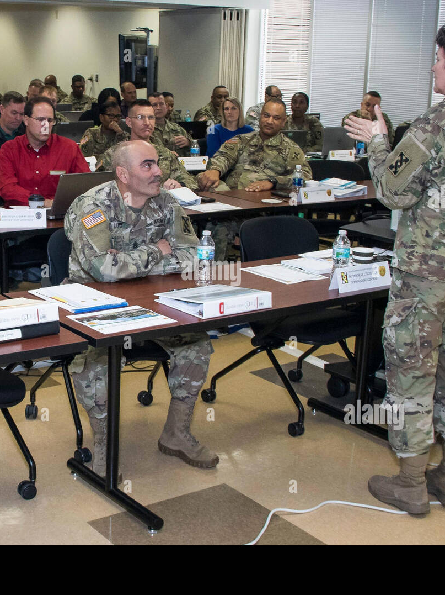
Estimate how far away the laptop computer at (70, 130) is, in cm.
741.4
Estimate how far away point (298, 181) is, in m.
5.81
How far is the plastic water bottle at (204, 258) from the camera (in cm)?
336.1
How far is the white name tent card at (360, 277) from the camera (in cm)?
333.6
